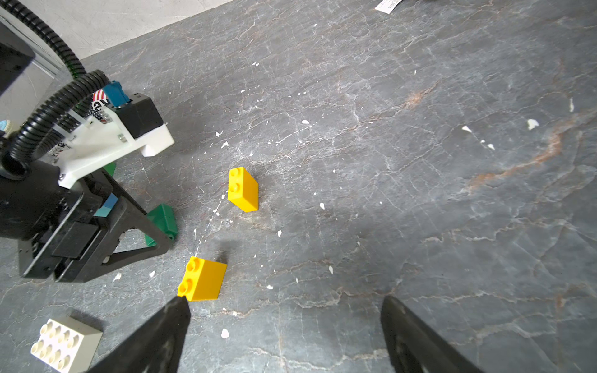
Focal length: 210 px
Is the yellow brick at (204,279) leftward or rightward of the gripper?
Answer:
From the hand's current position, the yellow brick at (204,279) is to the left.
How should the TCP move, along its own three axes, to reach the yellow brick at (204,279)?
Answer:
Measured from the fingertips in the end effector's frame, the yellow brick at (204,279) lies 7.5 cm to the left, 6.3 cm down and 6.9 cm forward.
